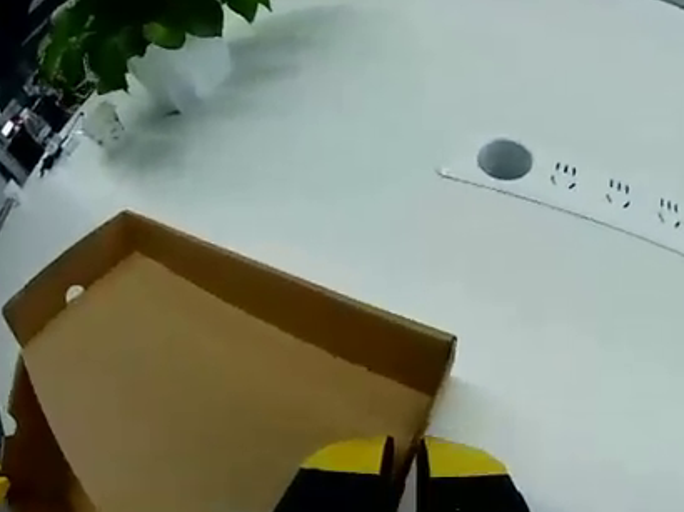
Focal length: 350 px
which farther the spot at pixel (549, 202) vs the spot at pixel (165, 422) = the spot at pixel (549, 202)
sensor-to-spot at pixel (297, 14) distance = 55.9 cm
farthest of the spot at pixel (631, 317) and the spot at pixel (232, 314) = the spot at pixel (232, 314)
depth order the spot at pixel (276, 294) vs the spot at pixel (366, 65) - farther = the spot at pixel (366, 65)
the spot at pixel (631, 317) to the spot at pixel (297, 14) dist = 69.7 cm
